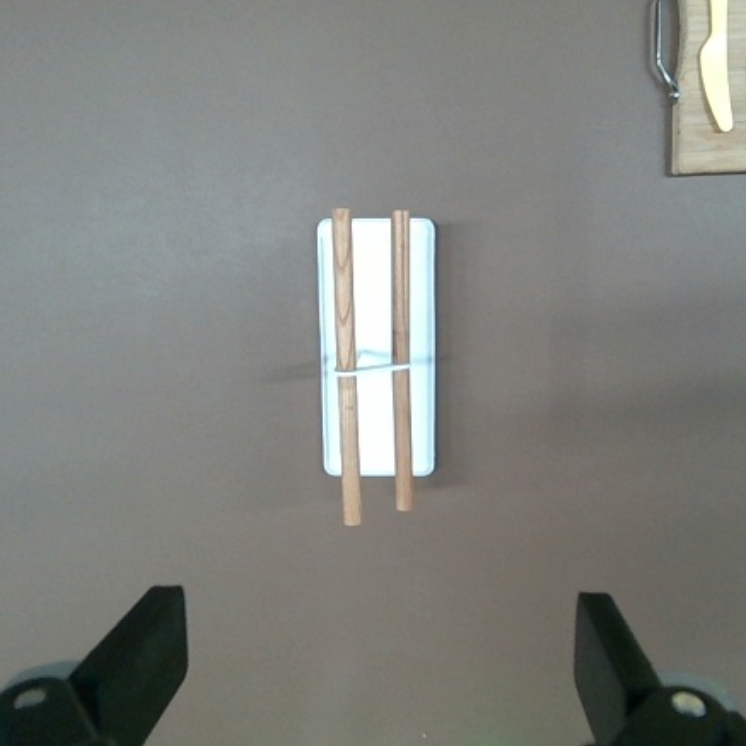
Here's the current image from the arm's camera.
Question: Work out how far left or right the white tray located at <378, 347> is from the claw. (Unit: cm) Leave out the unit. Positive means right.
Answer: -3.2

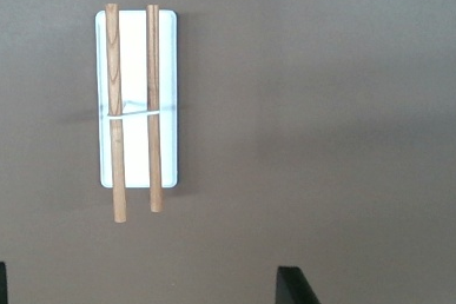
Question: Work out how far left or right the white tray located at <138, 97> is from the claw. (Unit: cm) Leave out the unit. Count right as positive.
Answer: -3.3

